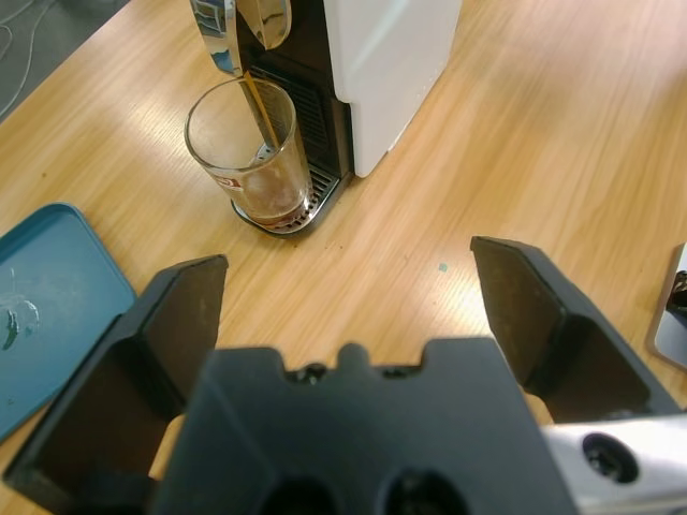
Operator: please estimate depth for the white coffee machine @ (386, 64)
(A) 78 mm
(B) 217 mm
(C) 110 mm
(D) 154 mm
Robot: (B) 217 mm
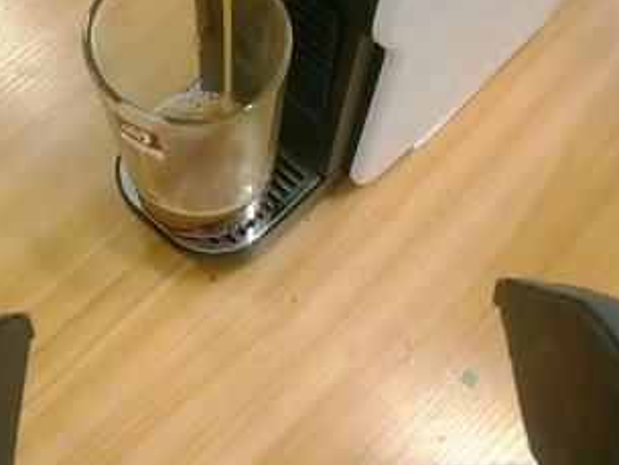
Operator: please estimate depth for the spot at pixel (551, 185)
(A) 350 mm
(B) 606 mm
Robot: (A) 350 mm
